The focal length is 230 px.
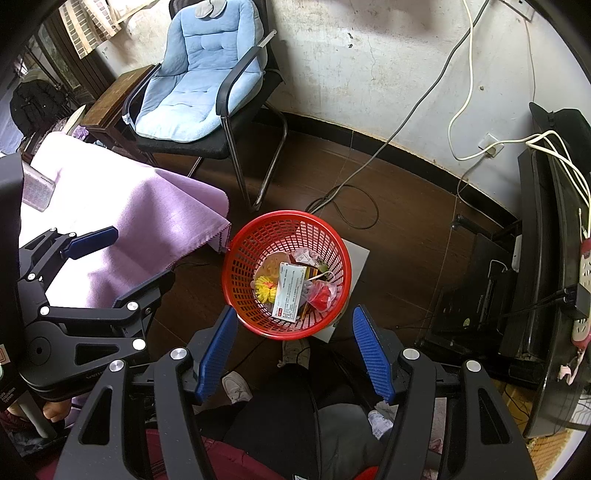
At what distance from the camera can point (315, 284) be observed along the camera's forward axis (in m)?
0.388

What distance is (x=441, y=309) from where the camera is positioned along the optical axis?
0.727 metres

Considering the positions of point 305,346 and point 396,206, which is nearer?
point 305,346

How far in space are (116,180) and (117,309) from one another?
0.571 ft

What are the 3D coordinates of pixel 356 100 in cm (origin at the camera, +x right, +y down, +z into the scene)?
(24.5, -61.7, 74.6)

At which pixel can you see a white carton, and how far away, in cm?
[289,291], 38.6 cm

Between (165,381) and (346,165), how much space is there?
111.0cm

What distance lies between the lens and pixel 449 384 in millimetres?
61

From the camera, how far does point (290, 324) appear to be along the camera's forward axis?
402mm

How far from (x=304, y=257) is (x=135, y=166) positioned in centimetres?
32.2

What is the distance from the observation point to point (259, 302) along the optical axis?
44.5 centimetres

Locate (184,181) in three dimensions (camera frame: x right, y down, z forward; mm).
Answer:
(-140, -91, 254)

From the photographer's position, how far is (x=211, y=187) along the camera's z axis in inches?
12.14

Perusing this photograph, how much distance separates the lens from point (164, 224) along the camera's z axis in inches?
8.88

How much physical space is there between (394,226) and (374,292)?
0.990 ft

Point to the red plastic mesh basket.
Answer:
(236, 259)

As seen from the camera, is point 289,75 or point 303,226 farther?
point 289,75

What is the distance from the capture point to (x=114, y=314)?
0.304 ft

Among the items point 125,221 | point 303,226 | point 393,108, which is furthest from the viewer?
point 393,108
